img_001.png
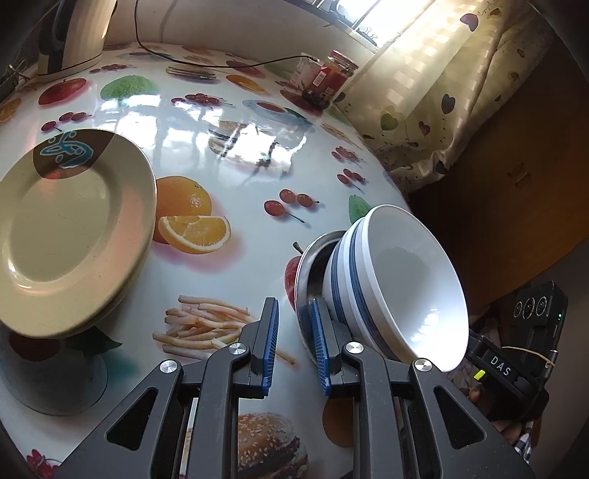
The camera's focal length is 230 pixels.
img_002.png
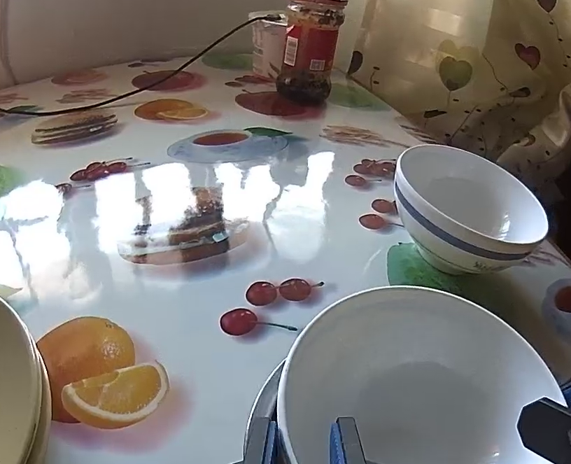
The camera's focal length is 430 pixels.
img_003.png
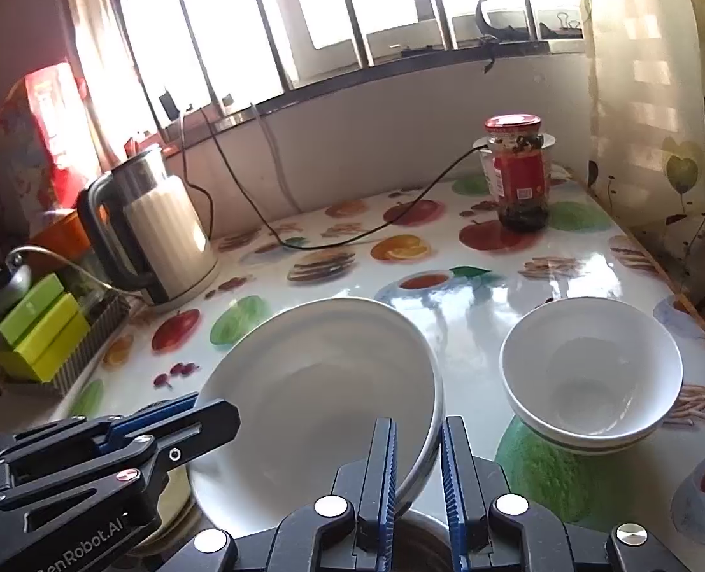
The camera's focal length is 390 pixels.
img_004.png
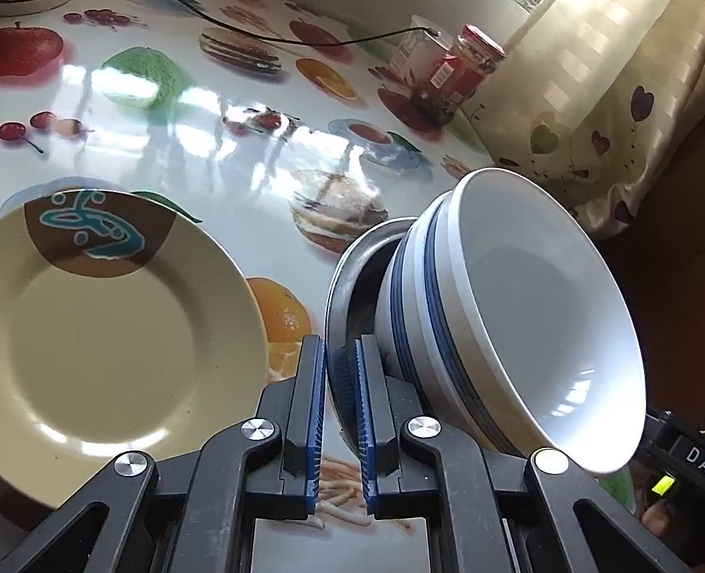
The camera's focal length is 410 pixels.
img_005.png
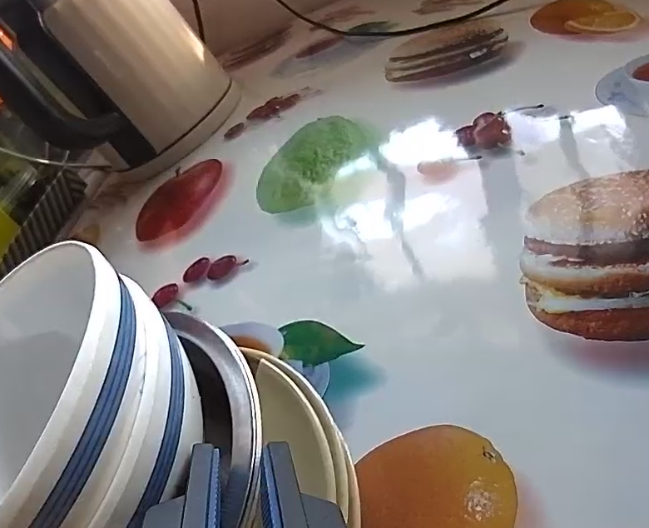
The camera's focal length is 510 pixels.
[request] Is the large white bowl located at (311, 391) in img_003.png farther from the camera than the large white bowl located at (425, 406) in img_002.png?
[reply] yes
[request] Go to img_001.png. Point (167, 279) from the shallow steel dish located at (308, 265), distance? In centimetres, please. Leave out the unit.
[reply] 9.1
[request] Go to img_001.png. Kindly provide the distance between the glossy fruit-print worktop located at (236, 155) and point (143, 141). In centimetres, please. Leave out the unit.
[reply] 9.7
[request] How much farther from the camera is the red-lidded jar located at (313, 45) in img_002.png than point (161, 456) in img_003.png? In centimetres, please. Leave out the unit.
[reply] 33.3
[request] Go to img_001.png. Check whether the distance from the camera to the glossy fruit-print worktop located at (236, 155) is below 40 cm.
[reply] yes
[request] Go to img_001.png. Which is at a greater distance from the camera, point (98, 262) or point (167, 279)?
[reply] point (167, 279)
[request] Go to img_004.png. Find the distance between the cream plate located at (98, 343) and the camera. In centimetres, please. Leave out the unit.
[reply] 15.0
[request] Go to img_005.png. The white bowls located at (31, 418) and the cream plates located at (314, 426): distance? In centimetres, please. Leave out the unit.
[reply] 9.6
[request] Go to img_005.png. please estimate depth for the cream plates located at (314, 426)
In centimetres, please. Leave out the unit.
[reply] 14.8
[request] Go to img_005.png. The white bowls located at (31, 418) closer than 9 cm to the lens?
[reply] no
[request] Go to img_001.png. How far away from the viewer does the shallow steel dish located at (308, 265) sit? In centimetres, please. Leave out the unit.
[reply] 14.0
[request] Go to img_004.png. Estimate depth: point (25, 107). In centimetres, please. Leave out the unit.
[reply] 19.1
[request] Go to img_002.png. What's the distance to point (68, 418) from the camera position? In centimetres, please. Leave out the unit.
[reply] 17.1
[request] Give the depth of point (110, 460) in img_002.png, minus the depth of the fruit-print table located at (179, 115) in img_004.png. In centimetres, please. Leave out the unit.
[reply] -10.8
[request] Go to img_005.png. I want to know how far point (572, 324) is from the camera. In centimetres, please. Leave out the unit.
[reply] 16.5
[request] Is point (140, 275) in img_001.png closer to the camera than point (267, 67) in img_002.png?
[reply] yes
